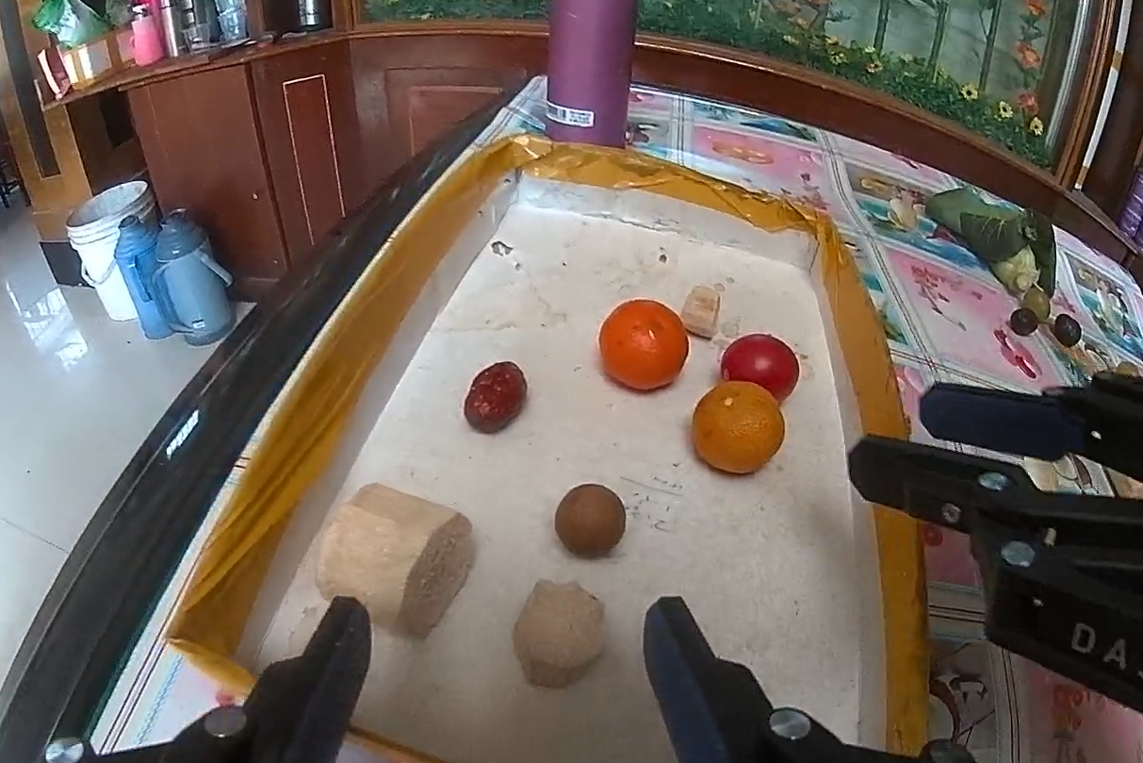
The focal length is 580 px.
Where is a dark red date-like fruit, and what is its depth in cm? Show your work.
Pixel: (495, 398)
Endpoints: (475, 377), (515, 417)
Size in pixels = sqrt((515 - 475)^2 + (417 - 377)^2) = 57 px
Physical size ≈ 2.0 cm
Distance from the camera = focal length * physical size / size in pixels = 580 * 2.0 / 57 = 20.4 cm
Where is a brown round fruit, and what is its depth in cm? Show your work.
Pixel: (589, 517)
Endpoints: (564, 546), (615, 494)
Size in pixels = sqrt((615 - 564)^2 + (546 - 494)^2) = 73 px
Physical size ≈ 2.1 cm
Distance from the camera = focal length * physical size / size in pixels = 580 * 2.1 / 73 = 16.7 cm
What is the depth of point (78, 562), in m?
0.170
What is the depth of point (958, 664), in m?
0.146
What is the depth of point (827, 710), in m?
0.141
